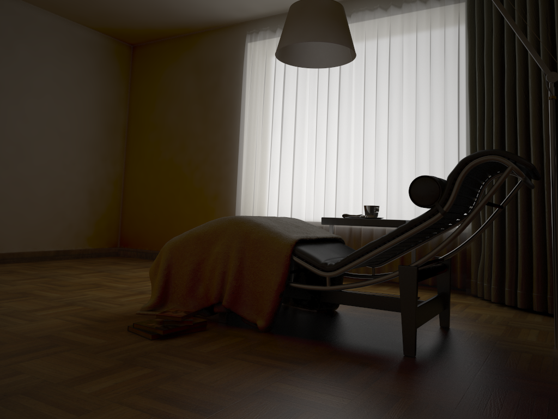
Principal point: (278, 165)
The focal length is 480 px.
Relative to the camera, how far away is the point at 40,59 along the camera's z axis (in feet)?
15.5

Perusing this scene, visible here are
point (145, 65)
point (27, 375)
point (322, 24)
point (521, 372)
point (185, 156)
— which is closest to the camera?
point (27, 375)

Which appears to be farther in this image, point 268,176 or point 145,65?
point 145,65

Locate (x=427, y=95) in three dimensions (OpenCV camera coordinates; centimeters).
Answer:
(117, -55, 380)

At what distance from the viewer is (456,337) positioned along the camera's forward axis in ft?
7.13

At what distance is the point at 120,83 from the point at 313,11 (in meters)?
3.66

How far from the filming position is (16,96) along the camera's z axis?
178 inches

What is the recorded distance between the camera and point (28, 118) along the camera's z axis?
4613mm

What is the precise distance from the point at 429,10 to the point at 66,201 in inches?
154

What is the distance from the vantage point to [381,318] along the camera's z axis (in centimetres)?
254

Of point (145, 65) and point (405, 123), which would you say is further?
point (145, 65)

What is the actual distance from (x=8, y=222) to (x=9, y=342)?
2969 millimetres

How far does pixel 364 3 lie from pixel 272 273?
292 centimetres

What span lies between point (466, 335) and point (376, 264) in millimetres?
536

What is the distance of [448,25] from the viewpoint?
148 inches

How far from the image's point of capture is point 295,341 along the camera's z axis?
6.57 ft

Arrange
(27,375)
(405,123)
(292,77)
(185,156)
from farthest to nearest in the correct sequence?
(185,156)
(292,77)
(405,123)
(27,375)

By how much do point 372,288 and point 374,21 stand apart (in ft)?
7.18

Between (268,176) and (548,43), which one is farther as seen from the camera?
(268,176)

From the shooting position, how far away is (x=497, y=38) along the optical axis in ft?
10.6

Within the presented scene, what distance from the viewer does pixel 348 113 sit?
13.5ft

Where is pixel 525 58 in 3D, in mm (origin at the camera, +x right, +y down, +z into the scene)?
(1551, -679, 3028)

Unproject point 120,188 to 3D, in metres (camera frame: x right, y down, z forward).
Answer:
(-1.83, 0.26, 5.55)
